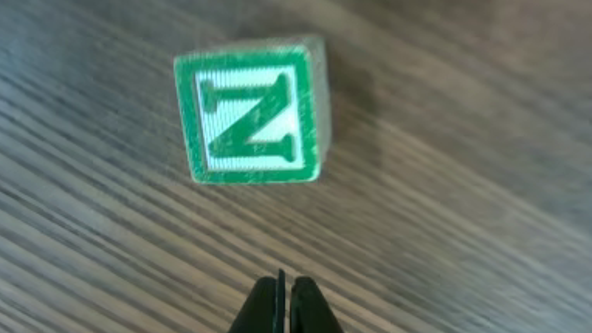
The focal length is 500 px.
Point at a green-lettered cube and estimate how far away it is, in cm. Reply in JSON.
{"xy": [251, 85], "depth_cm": 10.7}
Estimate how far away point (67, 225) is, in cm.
16.1
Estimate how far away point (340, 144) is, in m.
0.138
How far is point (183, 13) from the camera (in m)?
0.136
